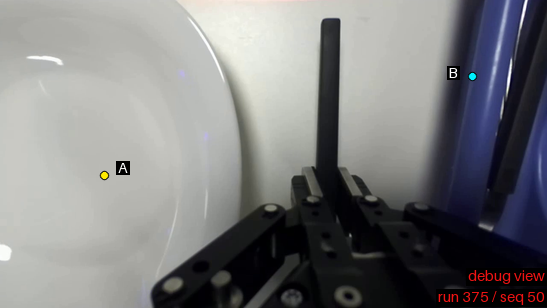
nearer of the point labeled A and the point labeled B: point labeled B
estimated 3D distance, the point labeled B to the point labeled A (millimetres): 200
